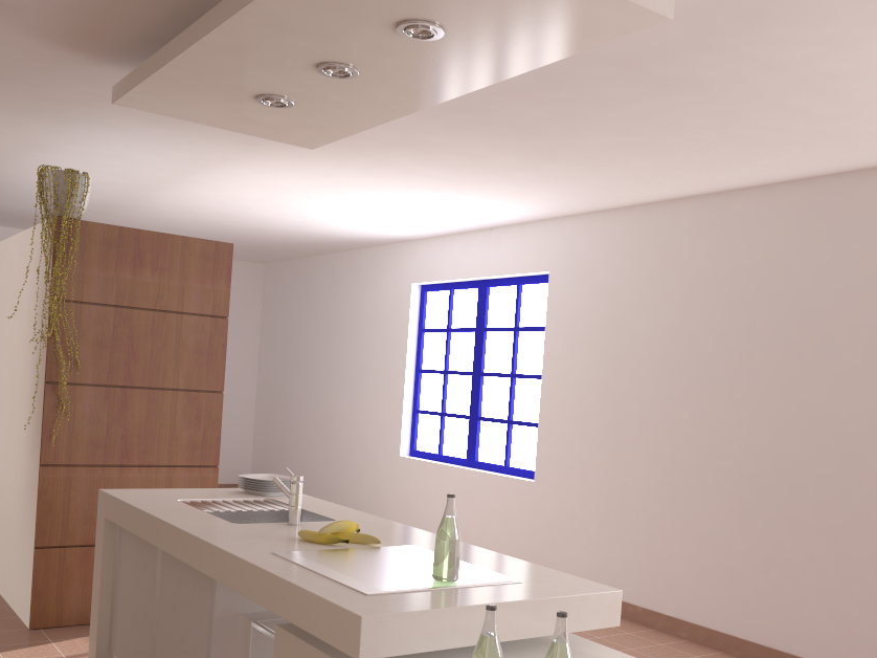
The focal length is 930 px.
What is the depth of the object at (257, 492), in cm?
404.3
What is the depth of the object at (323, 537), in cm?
293.0
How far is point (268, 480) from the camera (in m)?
4.032
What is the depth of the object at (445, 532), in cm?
247.5
